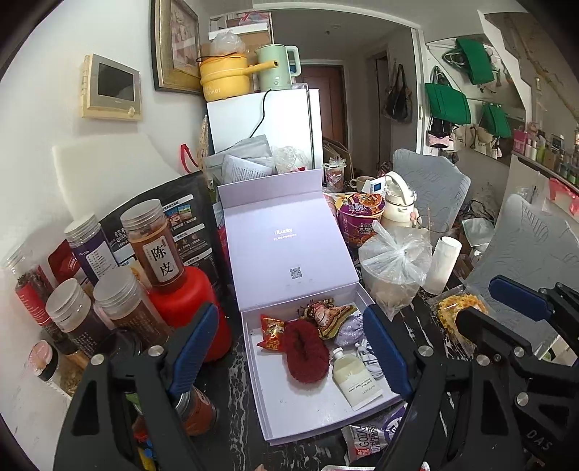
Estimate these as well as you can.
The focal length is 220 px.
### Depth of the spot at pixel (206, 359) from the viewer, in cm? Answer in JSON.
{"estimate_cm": 32}

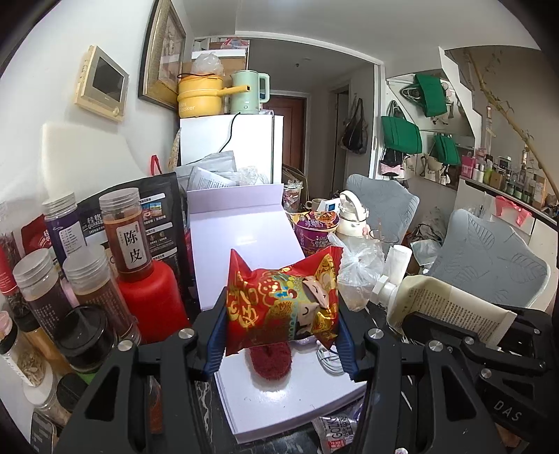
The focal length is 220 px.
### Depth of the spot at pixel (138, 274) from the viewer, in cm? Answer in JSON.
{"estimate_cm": 24}

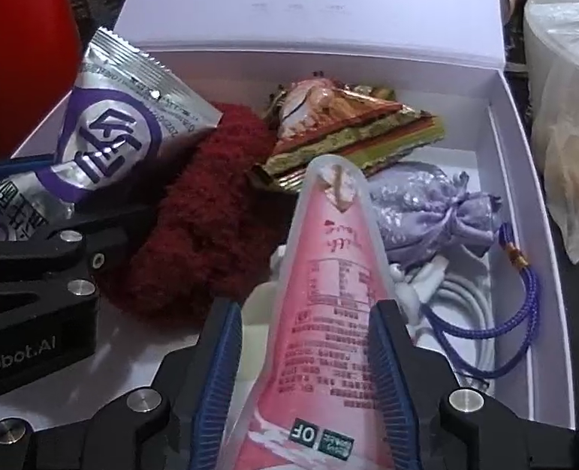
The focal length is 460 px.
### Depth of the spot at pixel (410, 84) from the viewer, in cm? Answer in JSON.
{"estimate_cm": 22}

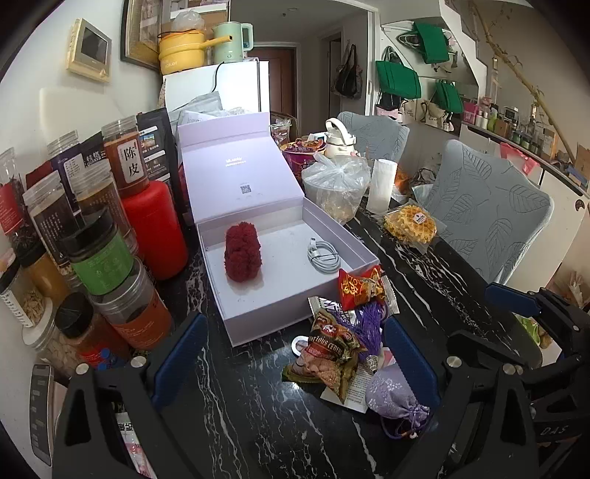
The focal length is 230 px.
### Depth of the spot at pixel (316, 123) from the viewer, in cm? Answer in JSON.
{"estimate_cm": 309}

